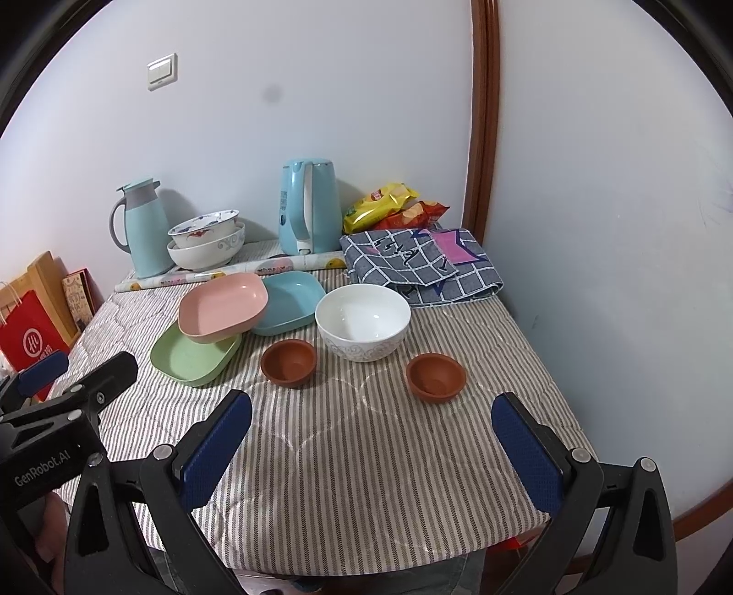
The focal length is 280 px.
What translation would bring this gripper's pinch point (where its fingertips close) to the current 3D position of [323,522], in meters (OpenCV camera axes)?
(-0.047, 0.161, 0.080)

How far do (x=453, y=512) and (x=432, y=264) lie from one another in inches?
16.00

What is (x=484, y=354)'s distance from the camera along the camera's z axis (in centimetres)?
38.6

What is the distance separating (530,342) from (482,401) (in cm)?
33.7

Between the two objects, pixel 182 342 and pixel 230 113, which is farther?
pixel 230 113

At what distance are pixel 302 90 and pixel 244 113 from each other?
0.15 meters

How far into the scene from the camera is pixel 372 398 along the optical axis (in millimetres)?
327

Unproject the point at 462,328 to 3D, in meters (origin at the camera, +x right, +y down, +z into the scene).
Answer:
(0.143, 0.025, 0.428)

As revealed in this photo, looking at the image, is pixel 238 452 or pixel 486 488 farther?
pixel 238 452

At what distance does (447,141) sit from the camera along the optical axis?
61.6 centimetres

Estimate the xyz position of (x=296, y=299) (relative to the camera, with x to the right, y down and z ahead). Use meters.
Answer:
(-0.129, -0.022, 0.473)

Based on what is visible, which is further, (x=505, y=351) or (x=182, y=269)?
(x=182, y=269)

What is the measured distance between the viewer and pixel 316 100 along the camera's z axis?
514 millimetres

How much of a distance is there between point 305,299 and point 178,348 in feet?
0.76

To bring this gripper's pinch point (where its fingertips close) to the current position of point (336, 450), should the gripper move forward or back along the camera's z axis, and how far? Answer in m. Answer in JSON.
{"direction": "forward", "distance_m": 0.143}

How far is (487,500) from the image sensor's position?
0.22m

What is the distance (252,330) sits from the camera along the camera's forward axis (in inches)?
15.39

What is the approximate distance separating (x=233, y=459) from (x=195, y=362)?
0.567 ft

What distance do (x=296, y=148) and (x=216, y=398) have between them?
569 mm

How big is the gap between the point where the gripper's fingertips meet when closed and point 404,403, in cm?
20.6

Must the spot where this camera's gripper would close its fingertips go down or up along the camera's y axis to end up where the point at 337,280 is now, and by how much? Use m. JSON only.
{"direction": "up", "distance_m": 0.096}

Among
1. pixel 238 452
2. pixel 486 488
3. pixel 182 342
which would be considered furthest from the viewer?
pixel 182 342

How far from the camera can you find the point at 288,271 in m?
0.54

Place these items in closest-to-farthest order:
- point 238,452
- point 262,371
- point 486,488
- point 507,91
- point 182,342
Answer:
1. point 486,488
2. point 238,452
3. point 262,371
4. point 182,342
5. point 507,91

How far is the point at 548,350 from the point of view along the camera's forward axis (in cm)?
50.6

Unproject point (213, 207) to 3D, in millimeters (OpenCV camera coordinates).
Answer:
(-411, -274, 614)

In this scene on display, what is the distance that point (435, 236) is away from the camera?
20.93 inches
